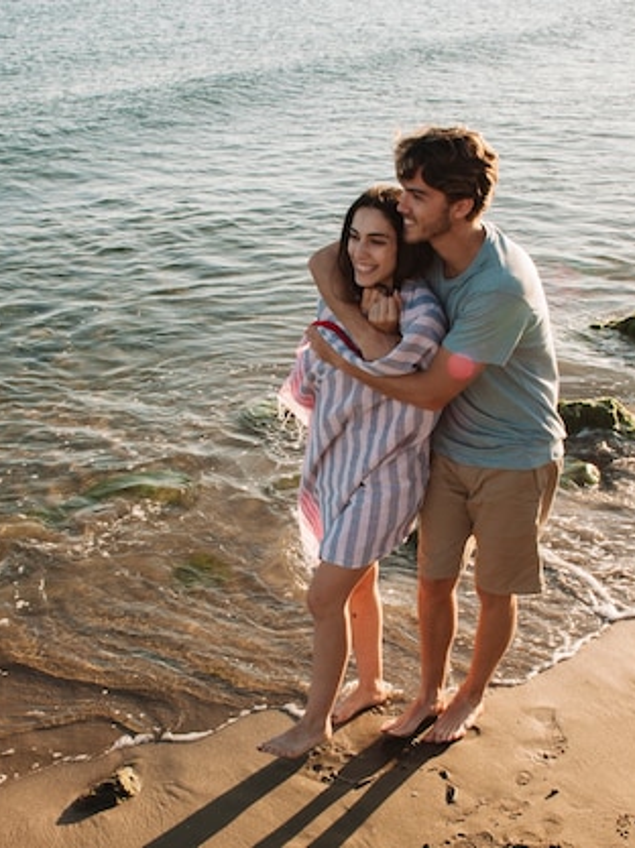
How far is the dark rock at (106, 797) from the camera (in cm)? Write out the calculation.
Edges: (62, 822), (140, 773)
Physical size ≈ 35.6 cm
Apparent size = √((140 − 62)² + (822 − 773)²) = 92 px
Focal length ≈ 1100 px
Depth = focal length × physical size / apparent size = 1100 × 35.6 / 92 = 425.7 cm
